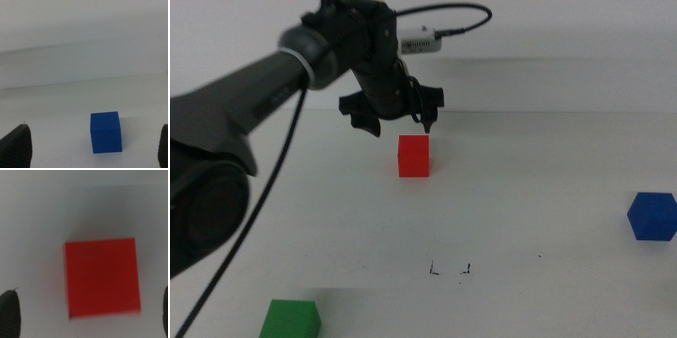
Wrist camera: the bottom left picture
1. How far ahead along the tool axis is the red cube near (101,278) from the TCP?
4.5 cm ahead.
